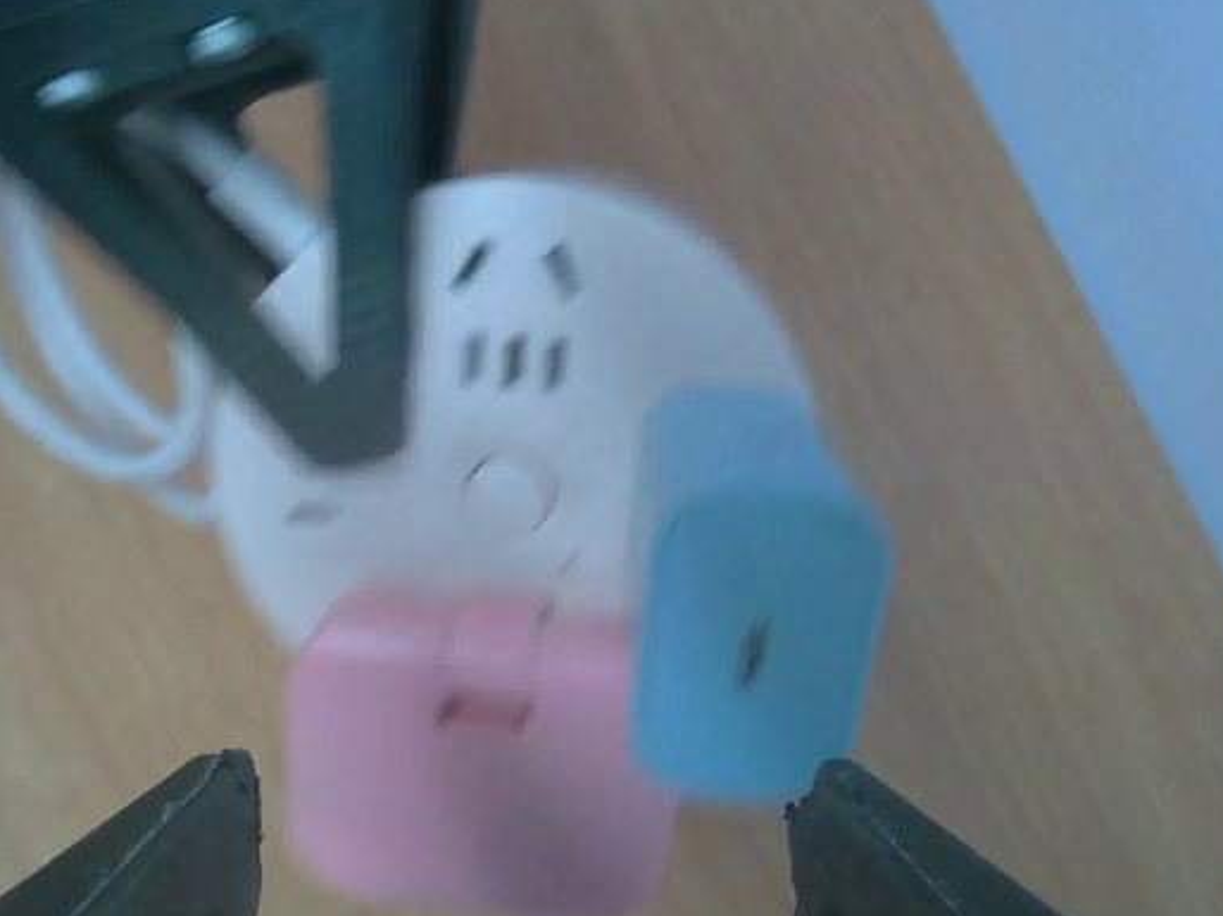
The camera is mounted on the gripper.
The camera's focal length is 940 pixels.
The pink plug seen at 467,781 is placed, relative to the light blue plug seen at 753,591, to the left in this shot.
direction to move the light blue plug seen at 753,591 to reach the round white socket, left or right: left
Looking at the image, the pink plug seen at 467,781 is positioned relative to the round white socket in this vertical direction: down.
